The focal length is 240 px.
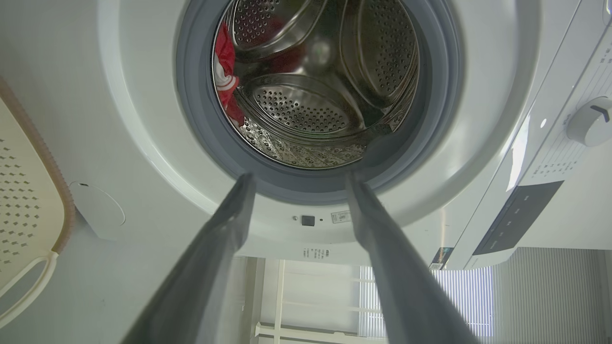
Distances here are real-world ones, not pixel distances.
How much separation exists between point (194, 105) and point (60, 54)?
17.0 cm

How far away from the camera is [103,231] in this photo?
477 millimetres

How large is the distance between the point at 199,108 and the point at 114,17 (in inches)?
5.29

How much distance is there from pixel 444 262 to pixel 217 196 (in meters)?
0.420

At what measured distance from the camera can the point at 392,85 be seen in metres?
0.616

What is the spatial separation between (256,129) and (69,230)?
46.9 cm

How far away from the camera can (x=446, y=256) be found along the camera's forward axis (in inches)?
16.10

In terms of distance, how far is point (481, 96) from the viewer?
27.3 centimetres

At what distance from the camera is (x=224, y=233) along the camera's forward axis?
8.1cm

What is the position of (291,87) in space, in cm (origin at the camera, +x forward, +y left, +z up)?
(68.7, 3.8, 22.8)

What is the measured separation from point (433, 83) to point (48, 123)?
1.774ft

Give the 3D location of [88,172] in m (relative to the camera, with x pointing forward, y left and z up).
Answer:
(0.385, 0.362, -0.012)

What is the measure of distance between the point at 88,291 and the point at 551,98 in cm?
87.9

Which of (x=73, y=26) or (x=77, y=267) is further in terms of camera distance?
(x=77, y=267)

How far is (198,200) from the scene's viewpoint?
1.304 feet

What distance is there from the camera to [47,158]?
294 millimetres

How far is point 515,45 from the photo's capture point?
0.774 ft

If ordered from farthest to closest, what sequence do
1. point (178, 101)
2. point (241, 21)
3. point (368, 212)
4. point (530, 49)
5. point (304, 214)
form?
1. point (241, 21)
2. point (304, 214)
3. point (178, 101)
4. point (530, 49)
5. point (368, 212)

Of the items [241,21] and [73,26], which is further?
[241,21]

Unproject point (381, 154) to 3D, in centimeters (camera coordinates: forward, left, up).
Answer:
(37.1, -12.2, 1.7)

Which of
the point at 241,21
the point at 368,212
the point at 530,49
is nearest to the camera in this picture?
the point at 368,212

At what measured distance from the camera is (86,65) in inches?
11.06

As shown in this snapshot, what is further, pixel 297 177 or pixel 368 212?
pixel 297 177
